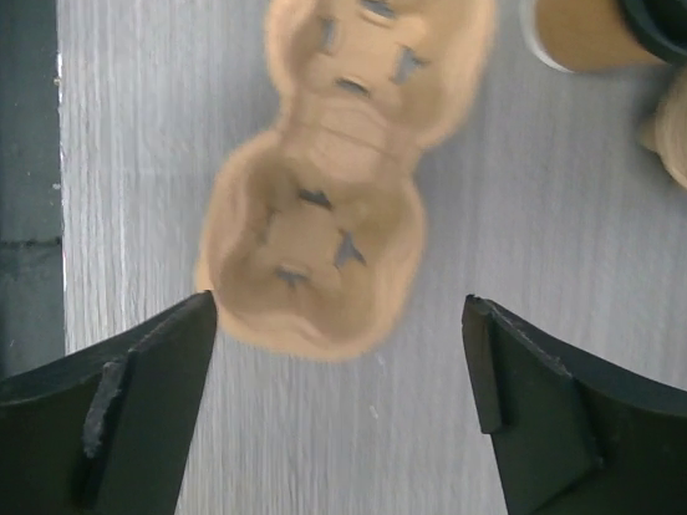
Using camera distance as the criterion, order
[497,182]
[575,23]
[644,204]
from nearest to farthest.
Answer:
[575,23] → [497,182] → [644,204]

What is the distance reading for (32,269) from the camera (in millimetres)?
258

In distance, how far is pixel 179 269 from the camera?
10.43 inches

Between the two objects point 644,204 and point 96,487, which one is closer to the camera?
point 96,487

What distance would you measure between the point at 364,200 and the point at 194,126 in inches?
3.82

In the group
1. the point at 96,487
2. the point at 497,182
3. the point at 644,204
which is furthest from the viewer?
the point at 644,204

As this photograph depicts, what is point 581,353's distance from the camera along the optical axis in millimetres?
98

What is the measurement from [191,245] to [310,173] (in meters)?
0.080

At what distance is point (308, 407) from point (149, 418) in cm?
19.8

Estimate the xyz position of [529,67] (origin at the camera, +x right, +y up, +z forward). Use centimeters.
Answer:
(11.1, 11.3, 28.5)

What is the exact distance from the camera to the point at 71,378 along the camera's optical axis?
8.2cm

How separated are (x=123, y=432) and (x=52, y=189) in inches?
8.16

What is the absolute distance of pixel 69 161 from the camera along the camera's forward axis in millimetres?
245

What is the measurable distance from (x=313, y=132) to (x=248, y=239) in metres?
0.062

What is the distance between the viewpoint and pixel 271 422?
11.40 inches

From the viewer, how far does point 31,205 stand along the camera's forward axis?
25.3 centimetres

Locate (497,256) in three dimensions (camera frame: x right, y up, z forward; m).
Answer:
(0.095, 0.000, 0.300)

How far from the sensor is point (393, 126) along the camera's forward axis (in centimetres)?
23.7

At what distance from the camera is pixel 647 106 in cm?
30.4

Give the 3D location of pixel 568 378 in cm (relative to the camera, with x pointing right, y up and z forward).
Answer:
(3.9, -2.1, 8.5)

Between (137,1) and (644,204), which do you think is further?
(644,204)

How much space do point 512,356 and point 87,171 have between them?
22.7cm
